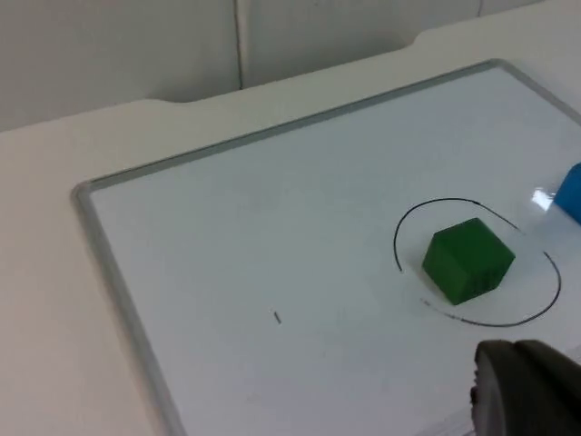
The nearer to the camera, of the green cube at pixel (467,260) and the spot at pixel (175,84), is the green cube at pixel (467,260).
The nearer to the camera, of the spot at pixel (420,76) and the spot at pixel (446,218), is the spot at pixel (446,218).
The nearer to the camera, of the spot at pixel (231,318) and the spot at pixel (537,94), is the spot at pixel (231,318).
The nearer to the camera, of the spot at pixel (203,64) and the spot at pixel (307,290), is the spot at pixel (307,290).
